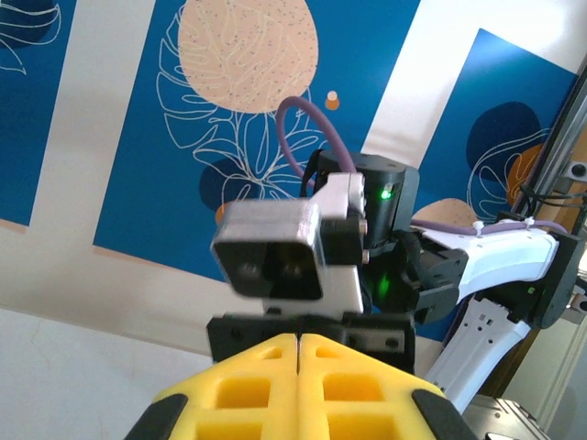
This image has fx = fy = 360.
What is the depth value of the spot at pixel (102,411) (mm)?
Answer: 498 millimeters
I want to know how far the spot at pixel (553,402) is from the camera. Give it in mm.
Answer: 1822 millimeters
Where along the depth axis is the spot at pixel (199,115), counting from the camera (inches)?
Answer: 25 inches
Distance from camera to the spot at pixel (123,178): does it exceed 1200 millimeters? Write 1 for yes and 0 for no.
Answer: 0
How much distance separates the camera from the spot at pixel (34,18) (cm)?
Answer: 56 centimeters
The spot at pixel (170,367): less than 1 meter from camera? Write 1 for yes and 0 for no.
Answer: 1
